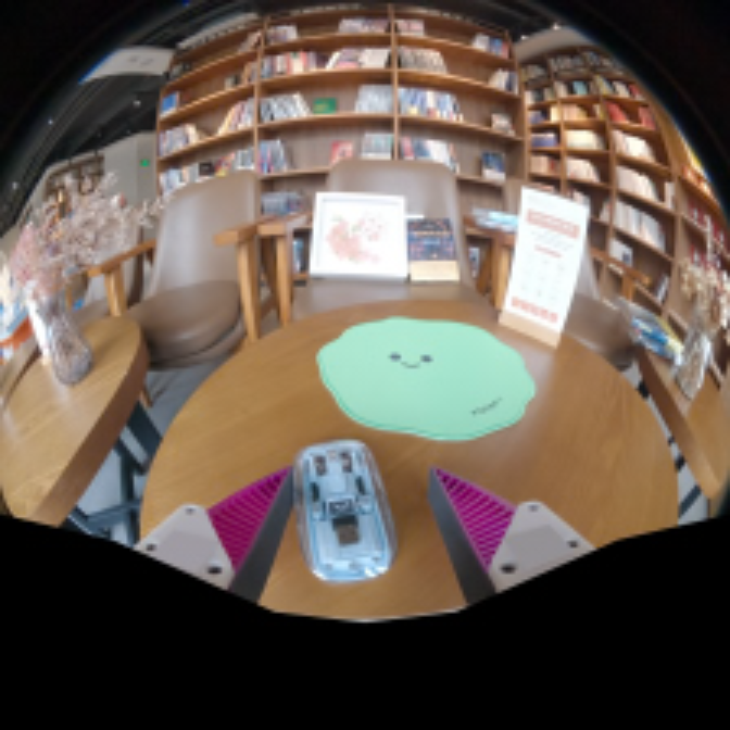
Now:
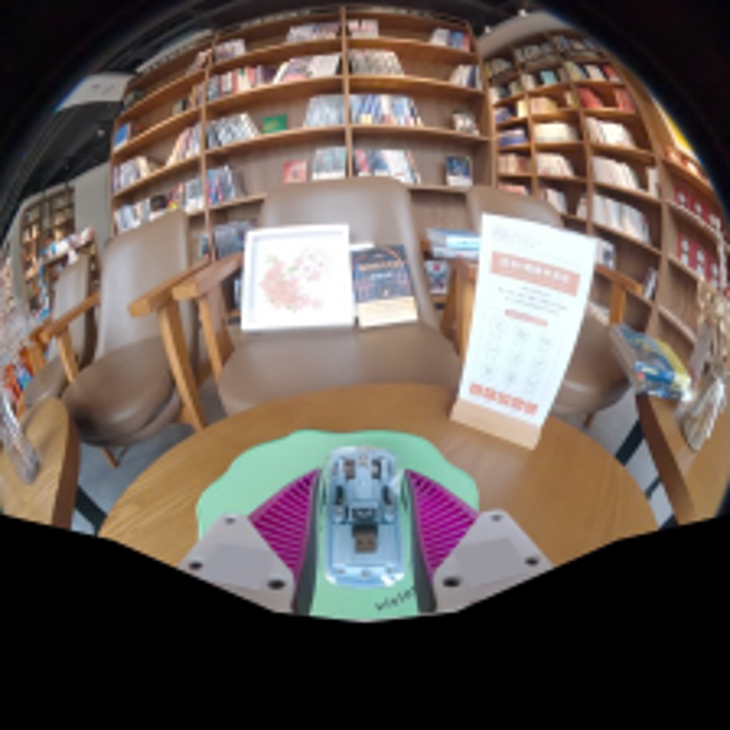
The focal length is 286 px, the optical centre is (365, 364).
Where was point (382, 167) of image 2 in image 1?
[425, 155]
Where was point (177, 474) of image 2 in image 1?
[289, 341]
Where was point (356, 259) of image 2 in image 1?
[411, 226]
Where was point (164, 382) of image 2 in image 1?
[232, 311]
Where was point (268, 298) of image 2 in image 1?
[333, 249]
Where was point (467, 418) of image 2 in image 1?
[509, 323]
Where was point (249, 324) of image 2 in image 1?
[316, 268]
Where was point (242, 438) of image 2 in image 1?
[346, 320]
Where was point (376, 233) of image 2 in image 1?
[426, 207]
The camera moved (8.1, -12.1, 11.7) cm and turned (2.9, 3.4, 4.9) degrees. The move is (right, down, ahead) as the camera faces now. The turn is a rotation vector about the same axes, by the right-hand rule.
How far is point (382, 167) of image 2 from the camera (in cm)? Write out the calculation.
In image 1: (425, 155)
Lens distortion: too large to triangulate
Depth ≈ 135.4 cm
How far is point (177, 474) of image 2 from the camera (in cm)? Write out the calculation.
In image 1: (289, 341)
Lens distortion: too large to triangulate
Depth ≈ 24.1 cm
